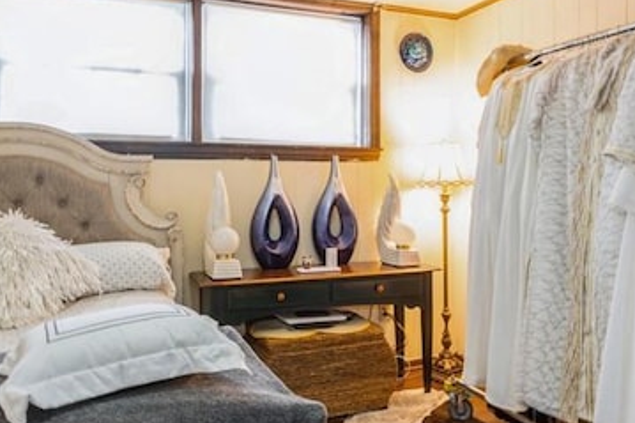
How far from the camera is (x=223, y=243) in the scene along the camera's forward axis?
8.38 ft

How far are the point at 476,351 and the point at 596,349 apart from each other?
60 centimetres

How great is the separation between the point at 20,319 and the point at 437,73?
8.45 feet

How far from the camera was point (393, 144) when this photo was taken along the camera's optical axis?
3.19 meters

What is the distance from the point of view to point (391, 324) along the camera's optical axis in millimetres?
3214

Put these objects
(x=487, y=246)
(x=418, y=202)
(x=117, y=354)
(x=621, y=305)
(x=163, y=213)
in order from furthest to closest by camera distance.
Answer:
(x=418, y=202) > (x=163, y=213) > (x=487, y=246) > (x=621, y=305) > (x=117, y=354)

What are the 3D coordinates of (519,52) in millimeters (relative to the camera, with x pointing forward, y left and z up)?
(2347, -883, 702)

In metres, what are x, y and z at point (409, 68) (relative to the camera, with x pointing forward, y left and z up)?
(3.21, -0.55, 0.86)

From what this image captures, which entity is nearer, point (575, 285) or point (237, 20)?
point (575, 285)

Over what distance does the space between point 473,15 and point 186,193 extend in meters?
1.98

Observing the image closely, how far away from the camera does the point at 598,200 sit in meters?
1.73

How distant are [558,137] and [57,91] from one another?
2.27 m

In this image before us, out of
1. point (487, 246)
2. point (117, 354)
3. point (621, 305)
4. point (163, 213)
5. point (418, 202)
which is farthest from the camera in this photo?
point (418, 202)

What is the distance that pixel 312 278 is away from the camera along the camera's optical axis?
2598mm

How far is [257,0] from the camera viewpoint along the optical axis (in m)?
2.89

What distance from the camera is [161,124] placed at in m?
2.80

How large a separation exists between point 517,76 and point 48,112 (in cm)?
216

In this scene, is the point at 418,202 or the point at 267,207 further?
the point at 418,202

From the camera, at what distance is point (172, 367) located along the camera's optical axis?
1141 mm

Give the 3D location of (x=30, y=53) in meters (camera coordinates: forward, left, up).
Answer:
(2.56, 1.39, 0.77)

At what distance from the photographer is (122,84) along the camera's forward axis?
2720 mm

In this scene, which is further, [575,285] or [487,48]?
[487,48]

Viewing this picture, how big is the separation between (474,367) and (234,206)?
143 centimetres
